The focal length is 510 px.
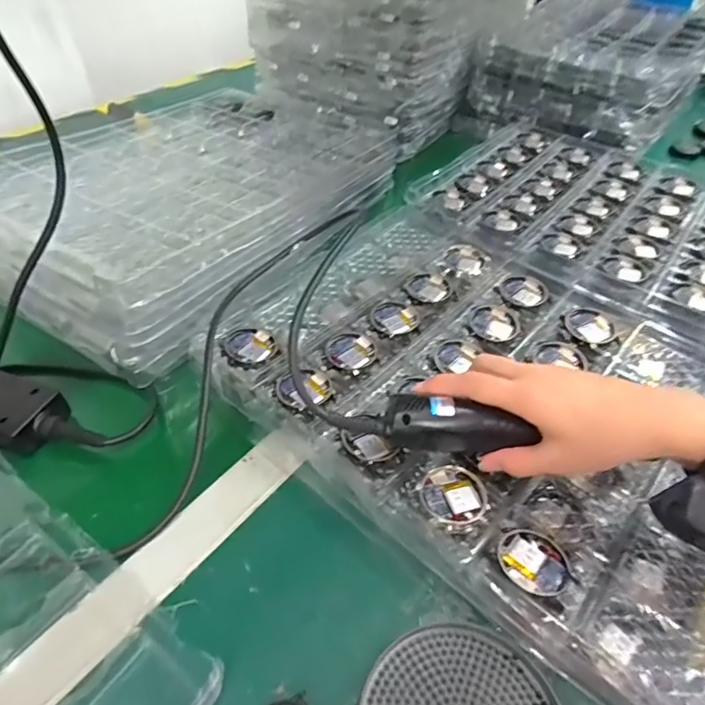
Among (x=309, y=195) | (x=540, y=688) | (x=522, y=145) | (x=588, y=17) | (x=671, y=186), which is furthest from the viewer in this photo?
(x=588, y=17)

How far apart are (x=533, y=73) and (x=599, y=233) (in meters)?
0.350

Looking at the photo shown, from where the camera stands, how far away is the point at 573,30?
2.926ft

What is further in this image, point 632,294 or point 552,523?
point 632,294

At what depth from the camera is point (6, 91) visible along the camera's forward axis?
1277mm

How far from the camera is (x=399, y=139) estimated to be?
30.05 inches

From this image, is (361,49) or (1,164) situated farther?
(361,49)

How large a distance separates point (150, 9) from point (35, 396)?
4.422 ft

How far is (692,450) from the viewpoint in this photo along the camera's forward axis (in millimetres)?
295

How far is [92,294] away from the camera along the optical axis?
39.8 cm

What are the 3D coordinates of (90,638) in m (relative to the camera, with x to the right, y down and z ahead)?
(-0.164, 0.179, 0.318)

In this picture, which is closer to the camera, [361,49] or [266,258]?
[266,258]

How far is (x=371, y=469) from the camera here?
1.203 ft

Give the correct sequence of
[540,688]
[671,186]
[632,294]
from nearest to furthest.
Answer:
1. [540,688]
2. [632,294]
3. [671,186]

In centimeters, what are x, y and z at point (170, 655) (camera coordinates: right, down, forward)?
(-10.6, 17.6, 29.6)

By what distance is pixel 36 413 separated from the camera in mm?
411

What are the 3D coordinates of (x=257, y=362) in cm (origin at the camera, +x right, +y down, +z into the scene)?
(-8.1, 0.9, 43.2)

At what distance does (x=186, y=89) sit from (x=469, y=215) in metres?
0.704

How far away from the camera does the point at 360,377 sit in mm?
434

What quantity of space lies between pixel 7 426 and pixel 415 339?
342mm

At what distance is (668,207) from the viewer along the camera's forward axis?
61.4cm

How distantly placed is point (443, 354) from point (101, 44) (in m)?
1.446

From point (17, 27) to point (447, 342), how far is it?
146.5 cm
